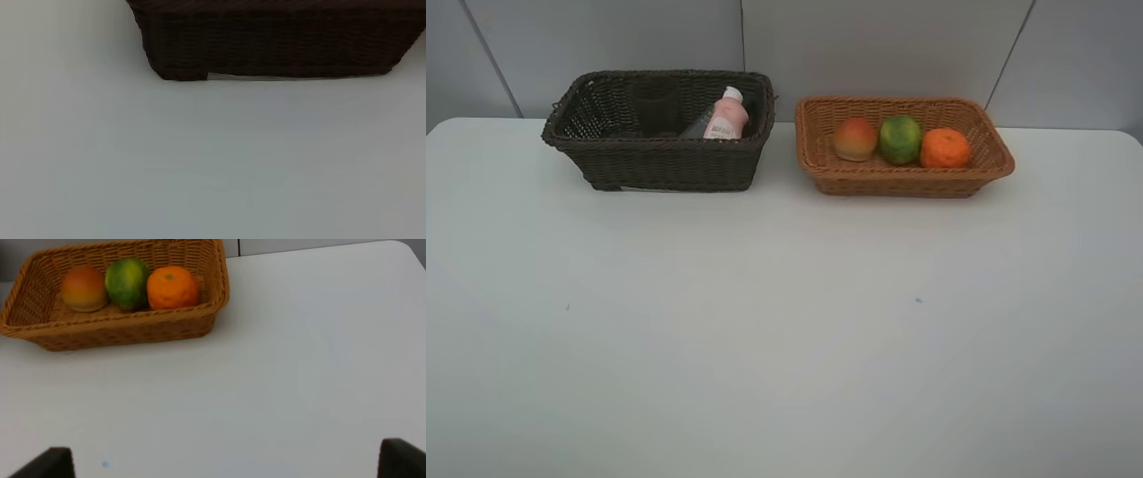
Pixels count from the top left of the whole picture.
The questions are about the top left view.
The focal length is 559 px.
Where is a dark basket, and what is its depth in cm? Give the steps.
Pixel: (279, 39)
Endpoints: (139, 27), (425, 27)
Apparent span = 425 - 139 = 286 px
Physical span ≈ 24.3 cm
Distance = focal length * physical span / apparent span = 559 * 24.3 / 286 = 47.5 cm
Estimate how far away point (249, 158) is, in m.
0.471
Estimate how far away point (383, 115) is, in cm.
50.7
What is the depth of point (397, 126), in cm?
49.9
